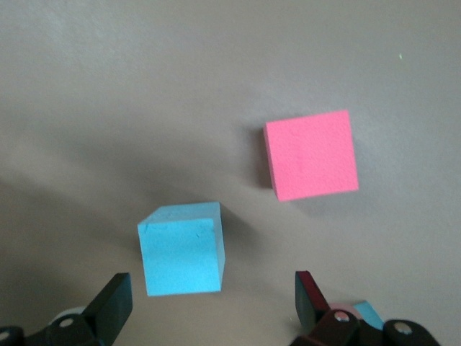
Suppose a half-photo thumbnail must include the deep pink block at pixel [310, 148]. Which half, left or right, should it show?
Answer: Right.
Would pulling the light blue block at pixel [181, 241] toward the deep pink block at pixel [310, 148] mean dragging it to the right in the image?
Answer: Yes.
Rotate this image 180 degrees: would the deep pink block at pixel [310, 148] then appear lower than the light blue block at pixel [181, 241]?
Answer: Yes.
